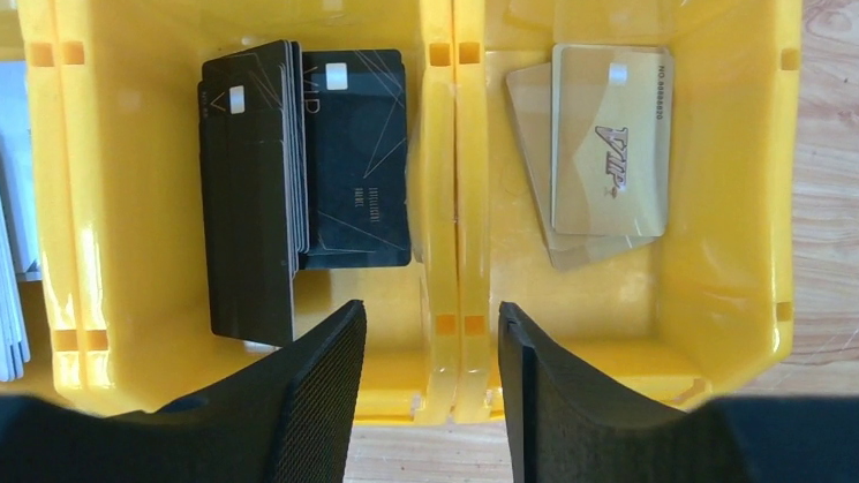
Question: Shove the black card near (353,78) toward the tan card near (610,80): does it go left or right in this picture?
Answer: Right

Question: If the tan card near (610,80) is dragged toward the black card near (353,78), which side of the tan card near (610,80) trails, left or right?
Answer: Right

